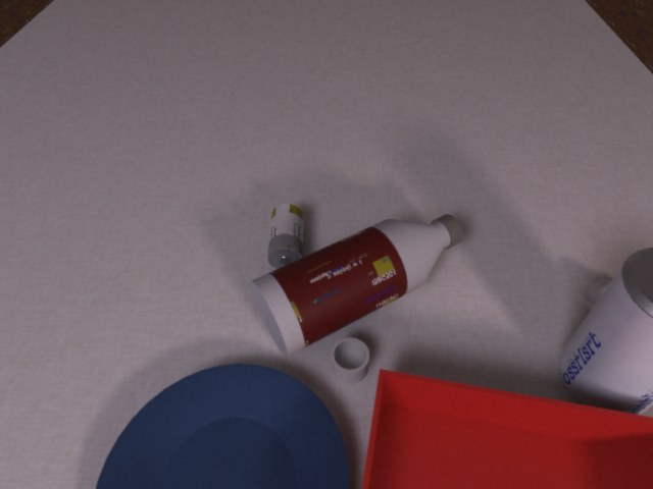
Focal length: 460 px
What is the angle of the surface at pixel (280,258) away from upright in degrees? 3
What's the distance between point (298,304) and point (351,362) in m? 0.071
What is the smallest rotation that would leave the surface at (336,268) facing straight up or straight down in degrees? 12
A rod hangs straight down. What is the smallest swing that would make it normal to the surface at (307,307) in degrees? 42
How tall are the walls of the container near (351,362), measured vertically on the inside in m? 0.015
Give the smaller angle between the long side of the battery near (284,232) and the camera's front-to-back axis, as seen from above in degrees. 2
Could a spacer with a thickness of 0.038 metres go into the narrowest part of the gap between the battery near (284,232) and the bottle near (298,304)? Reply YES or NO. NO.
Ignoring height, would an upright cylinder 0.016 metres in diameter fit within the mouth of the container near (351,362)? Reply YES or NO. YES.
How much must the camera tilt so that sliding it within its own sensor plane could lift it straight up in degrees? 48
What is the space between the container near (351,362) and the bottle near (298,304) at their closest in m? 0.008
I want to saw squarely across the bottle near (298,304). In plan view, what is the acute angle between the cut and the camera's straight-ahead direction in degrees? 30
